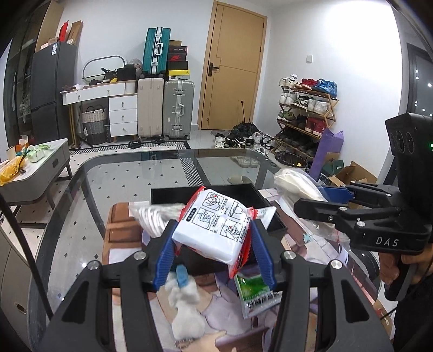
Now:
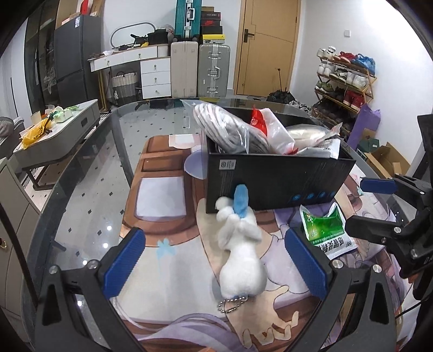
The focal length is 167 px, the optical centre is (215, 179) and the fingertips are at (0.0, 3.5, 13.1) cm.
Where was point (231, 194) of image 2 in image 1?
[175, 269]
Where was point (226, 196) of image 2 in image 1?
[172, 271]
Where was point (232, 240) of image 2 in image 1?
[177, 302]
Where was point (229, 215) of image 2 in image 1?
[172, 287]
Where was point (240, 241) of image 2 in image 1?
[183, 304]
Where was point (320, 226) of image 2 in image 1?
[252, 285]
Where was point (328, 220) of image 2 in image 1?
[261, 279]
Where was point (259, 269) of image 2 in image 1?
[198, 321]
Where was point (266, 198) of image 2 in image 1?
[207, 267]
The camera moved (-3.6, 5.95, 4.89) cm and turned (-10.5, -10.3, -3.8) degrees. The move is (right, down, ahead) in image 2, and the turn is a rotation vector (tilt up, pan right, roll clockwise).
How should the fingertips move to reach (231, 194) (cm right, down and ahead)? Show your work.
Match in image 1: (175, 269)
Lens distortion: too large to triangulate
Estimated depth ≈ 15.5 cm
Right of the camera = (x - centre x) * depth / focal length = (231 - 215) * 15.5 / 167 = 1.5 cm
Down from the camera = (y - centre y) * depth / focal length = (194 - 179) * 15.5 / 167 = 1.4 cm
Offset = (right, down, depth) - fingertips = (1.5, 1.4, 15.5) - (0.0, 3.5, 13.1) = (1.5, -2.1, 2.4) cm
Would the fingertips close on that exact spot? no
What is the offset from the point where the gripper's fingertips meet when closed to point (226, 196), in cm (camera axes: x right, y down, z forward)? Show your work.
Match in image 1: (172, 271)
Lens distortion: too large to triangulate
Estimated depth ≈ 15.6 cm
Right of the camera = (x - centre x) * depth / focal length = (226 - 215) * 15.6 / 167 = 1.0 cm
Down from the camera = (y - centre y) * depth / focal length = (196 - 179) * 15.6 / 167 = 1.6 cm
Offset = (right, down, depth) - fingertips = (1.0, 1.6, 15.6) - (0.0, 3.5, 13.1) = (1.0, -1.9, 2.5) cm
Would the fingertips close on that exact spot? no
